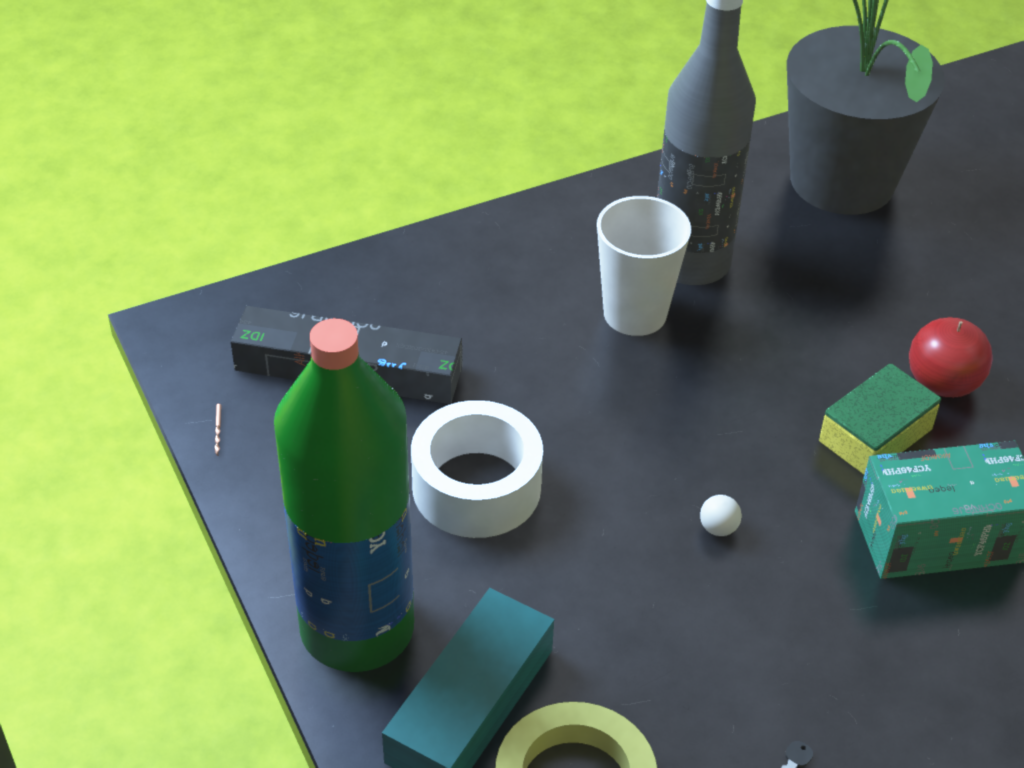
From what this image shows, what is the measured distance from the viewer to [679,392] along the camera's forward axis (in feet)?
4.810

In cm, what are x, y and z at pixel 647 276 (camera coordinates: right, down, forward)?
(11.7, -9.2, 144.9)

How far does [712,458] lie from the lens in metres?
1.414

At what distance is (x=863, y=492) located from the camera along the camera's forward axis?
4.429 ft

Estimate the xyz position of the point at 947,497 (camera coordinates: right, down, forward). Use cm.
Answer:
(33.6, 8.7, 129.8)

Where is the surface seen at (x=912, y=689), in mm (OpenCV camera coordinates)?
(299, 228, 1259)

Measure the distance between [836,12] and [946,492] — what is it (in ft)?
7.854

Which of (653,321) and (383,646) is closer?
(383,646)

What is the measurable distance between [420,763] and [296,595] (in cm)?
15.6

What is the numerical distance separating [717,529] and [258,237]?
70.94 inches

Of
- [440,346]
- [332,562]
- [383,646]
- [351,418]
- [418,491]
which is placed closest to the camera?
[351,418]

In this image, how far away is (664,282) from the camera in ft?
4.801

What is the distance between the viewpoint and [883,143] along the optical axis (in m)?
1.553

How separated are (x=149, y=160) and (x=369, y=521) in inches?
84.16

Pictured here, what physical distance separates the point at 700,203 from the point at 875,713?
0.483m

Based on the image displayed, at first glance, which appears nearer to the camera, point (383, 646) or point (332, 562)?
point (332, 562)

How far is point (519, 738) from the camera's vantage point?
1196 millimetres

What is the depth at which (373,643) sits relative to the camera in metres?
1.240

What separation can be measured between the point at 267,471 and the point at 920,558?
532 mm

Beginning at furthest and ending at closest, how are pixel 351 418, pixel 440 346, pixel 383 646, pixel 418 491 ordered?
pixel 440 346
pixel 418 491
pixel 383 646
pixel 351 418

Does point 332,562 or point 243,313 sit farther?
point 243,313

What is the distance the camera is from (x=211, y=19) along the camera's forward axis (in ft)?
11.319

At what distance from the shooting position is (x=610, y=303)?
58.92 inches
